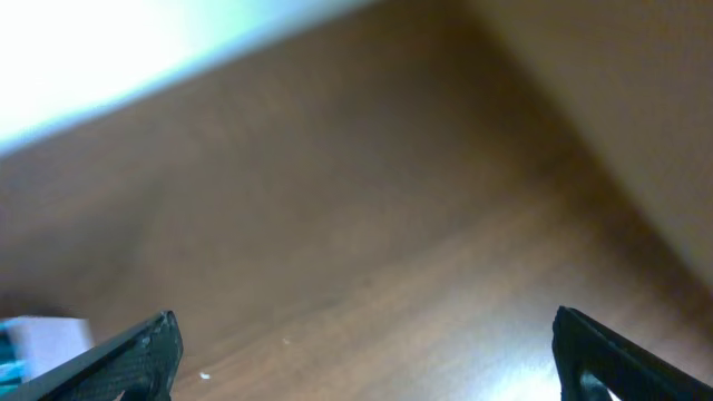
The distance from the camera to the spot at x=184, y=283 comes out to 17.5 inches.
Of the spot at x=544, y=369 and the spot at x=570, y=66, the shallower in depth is the spot at x=544, y=369.
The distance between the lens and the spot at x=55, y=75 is 18.3 inches.
